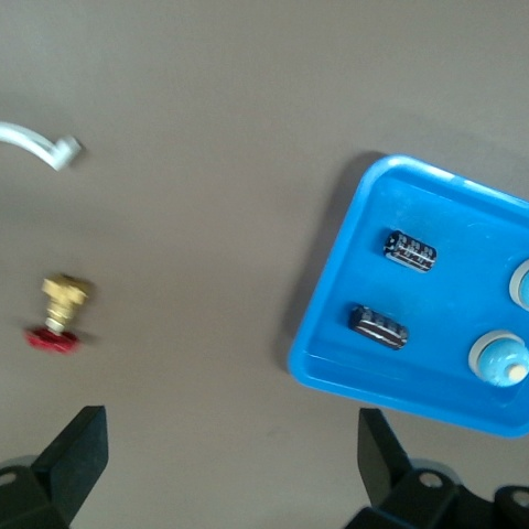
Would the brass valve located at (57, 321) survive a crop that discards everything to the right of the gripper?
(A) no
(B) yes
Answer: B
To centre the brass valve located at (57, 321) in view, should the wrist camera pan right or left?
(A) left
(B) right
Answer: A
